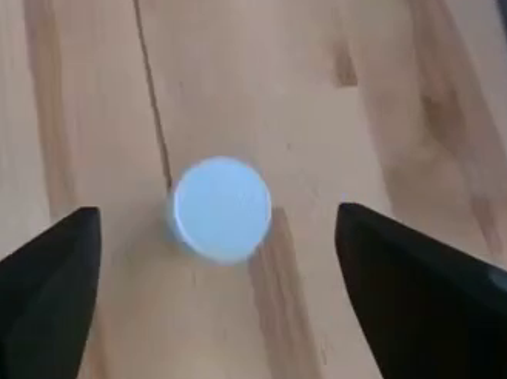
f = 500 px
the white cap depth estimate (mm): 125
